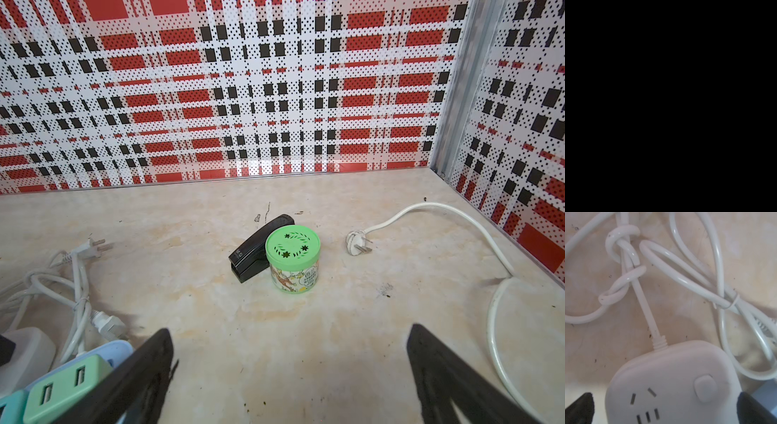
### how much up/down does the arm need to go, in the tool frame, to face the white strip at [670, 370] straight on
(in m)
up 0.009 metres

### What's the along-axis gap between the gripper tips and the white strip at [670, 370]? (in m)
approx. 0.017 metres

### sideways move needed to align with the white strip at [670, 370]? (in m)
right 0.005 metres

